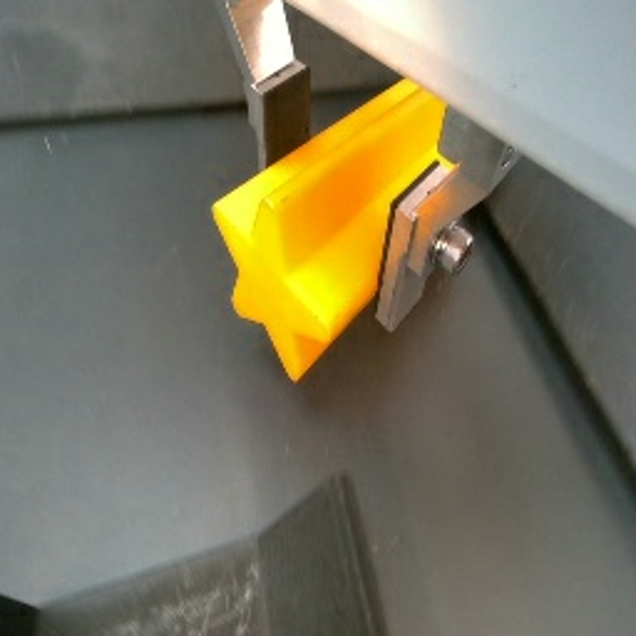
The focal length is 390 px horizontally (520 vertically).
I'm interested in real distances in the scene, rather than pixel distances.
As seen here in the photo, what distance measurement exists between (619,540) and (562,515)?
0.84 inches

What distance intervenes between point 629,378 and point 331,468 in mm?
127

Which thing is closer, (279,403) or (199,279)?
(279,403)

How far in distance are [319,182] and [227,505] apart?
0.095 m

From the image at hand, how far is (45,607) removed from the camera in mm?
126

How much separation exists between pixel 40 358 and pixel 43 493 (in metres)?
0.047

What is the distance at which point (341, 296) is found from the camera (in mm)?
124

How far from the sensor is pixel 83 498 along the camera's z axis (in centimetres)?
14.5

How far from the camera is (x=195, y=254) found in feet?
0.663

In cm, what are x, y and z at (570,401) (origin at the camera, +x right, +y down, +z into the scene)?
(11.9, 2.8, 17.7)

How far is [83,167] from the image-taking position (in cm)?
22.7

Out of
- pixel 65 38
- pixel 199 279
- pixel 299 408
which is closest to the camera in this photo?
pixel 299 408

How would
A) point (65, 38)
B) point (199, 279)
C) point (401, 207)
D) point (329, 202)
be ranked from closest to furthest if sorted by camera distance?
point (401, 207) < point (329, 202) < point (199, 279) < point (65, 38)

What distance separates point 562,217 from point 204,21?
0.223 metres

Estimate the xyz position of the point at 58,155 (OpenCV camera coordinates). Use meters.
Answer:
(-0.151, -0.074, 0.230)

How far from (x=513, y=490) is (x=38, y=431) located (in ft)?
0.631

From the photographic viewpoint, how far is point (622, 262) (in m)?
0.171

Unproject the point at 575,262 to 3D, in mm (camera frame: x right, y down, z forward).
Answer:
(126, -21, 183)

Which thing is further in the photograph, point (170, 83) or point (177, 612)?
point (170, 83)

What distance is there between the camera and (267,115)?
0.457 ft

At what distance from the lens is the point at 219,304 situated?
189 mm

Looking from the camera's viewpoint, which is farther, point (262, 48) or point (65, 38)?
point (65, 38)

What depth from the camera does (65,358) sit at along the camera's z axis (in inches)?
6.70
